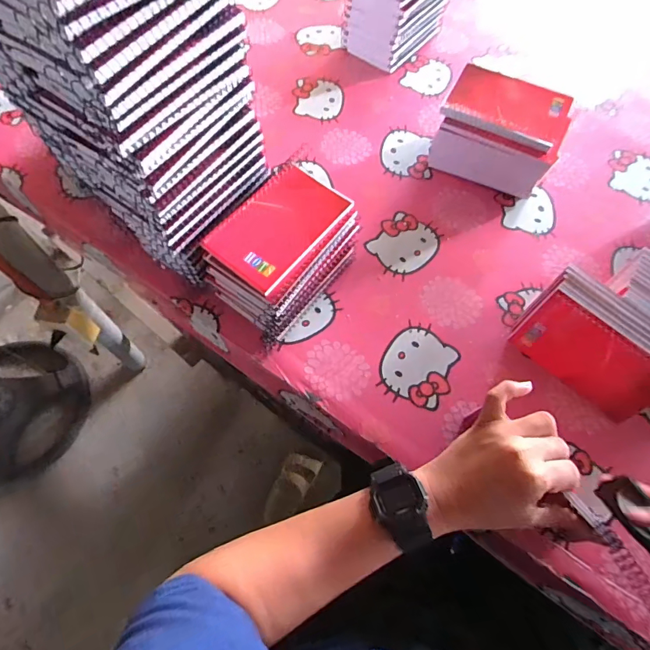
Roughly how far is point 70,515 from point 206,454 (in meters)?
0.353

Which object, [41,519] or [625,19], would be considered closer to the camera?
[625,19]

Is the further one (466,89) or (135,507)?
(135,507)

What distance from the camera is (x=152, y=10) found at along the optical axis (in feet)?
0.871

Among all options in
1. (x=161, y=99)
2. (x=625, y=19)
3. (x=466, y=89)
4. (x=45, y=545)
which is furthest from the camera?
(x=45, y=545)

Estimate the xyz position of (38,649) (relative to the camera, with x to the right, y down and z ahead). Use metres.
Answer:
(-0.647, 0.734, 0.970)

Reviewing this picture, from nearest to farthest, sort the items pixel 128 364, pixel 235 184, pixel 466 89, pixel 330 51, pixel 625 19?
pixel 235 184, pixel 466 89, pixel 330 51, pixel 625 19, pixel 128 364

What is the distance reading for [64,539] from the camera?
104.5 cm

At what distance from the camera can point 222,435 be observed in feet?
4.117

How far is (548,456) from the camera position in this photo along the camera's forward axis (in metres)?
0.315

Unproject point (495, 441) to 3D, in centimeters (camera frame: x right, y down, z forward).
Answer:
(12.7, 8.7, 31.9)

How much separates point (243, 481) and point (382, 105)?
38.83 inches

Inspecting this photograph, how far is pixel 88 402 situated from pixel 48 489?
0.809 feet

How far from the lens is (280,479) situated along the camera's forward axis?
45.18 inches

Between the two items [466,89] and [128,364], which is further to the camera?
[128,364]

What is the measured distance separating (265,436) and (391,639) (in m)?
0.857

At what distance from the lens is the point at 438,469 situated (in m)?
0.339

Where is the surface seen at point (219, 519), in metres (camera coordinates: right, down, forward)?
(-0.276, 0.508, 1.120)

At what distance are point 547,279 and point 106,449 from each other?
118.9 cm

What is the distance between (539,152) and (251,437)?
102.5 centimetres

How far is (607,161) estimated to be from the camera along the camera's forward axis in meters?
0.573

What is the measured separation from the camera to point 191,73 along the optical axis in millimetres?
312

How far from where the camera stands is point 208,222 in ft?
1.339
